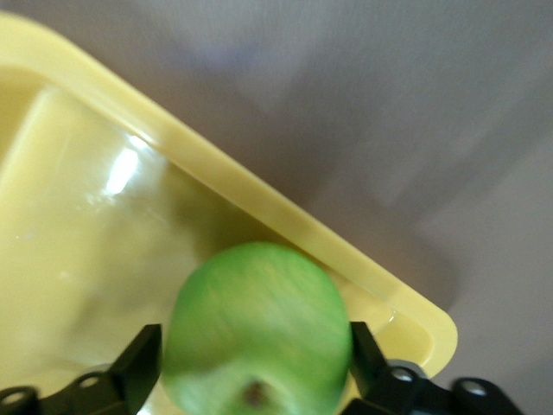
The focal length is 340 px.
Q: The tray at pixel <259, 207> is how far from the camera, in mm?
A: 126 millimetres.
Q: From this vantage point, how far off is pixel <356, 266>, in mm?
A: 142 millimetres.
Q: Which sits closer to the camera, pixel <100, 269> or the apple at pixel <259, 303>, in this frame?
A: The apple at pixel <259, 303>.
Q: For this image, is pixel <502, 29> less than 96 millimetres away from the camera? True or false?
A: False.
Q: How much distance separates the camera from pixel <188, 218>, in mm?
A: 157 millimetres.
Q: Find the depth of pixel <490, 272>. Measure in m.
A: 0.192 metres.
